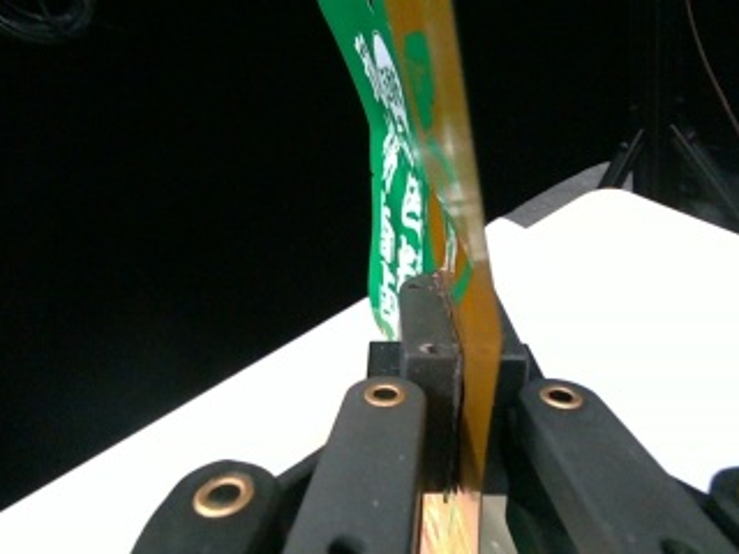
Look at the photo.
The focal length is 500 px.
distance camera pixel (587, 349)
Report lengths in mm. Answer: 281 mm.
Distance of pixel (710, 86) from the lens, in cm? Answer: 104.1 cm.
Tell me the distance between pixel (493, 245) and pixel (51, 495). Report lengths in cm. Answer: 35.2 cm.
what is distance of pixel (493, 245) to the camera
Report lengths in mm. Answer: 384 mm.
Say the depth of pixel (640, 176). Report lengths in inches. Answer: 47.2 in.
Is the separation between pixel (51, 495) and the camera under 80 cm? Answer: Yep.
